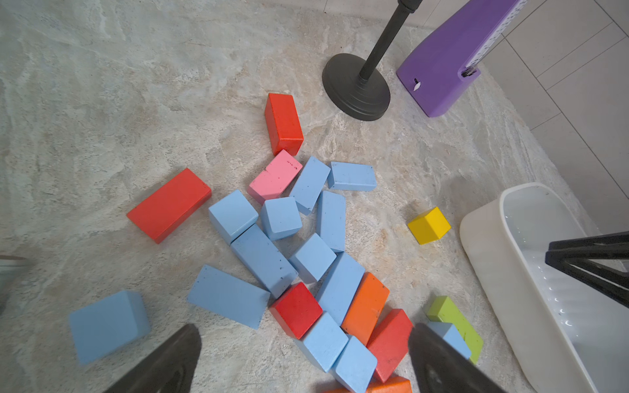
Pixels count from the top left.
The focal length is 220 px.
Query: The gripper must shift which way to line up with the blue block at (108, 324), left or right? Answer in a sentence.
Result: I'd say left.
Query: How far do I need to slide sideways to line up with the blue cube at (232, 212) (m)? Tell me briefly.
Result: 0.060 m to the left.
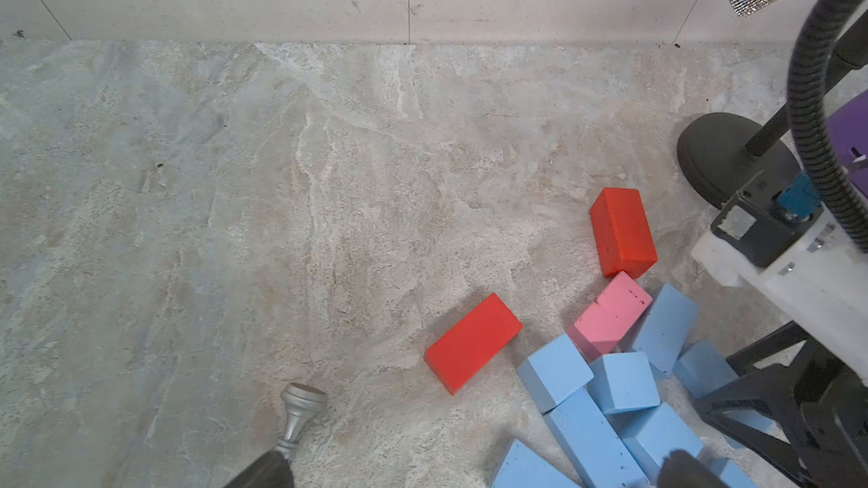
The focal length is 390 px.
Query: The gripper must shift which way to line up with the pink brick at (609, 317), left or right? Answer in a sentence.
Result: I'd say right.
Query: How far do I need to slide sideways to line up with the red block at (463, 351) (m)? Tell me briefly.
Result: 0.008 m to the left.
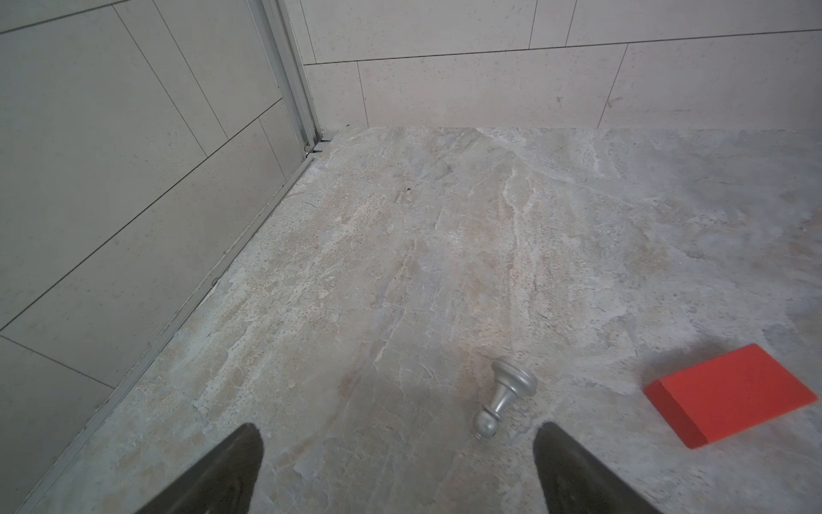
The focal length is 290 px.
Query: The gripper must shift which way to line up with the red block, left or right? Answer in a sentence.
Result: I'd say right.
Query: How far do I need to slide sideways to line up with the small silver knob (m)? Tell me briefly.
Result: 0.059 m to the right.
